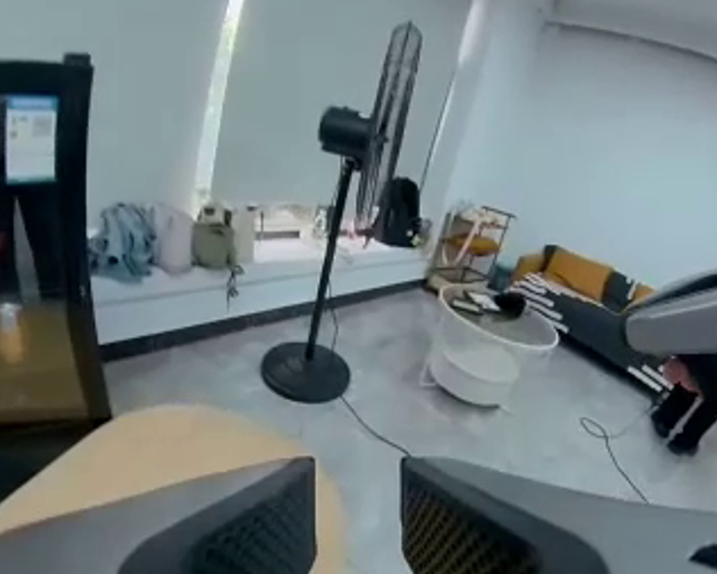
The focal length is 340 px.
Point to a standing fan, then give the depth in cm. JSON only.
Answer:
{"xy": [355, 164], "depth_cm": 118.6}

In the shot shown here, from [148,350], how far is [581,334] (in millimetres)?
2826

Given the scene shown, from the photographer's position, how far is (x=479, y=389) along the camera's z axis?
1522 millimetres

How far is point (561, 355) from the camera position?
7.844 feet

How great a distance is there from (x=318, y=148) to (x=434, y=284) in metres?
1.55

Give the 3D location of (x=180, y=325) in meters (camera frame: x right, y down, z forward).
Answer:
(-0.802, 0.171, 1.446)

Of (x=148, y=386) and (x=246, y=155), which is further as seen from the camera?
(x=246, y=155)

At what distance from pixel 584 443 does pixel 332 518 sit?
5.254ft

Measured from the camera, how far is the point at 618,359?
7.101 feet

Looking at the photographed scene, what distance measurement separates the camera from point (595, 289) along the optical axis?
2604 mm

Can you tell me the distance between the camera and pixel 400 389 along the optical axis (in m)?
1.62

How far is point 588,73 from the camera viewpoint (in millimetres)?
2534

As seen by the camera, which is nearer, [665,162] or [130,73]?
[130,73]

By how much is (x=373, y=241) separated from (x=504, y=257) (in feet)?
5.17

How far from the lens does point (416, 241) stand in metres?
2.54

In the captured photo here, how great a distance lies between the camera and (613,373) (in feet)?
7.56

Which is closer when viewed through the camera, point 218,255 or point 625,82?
point 218,255

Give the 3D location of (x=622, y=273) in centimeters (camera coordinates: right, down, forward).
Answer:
(239.0, -13.5, 264.3)
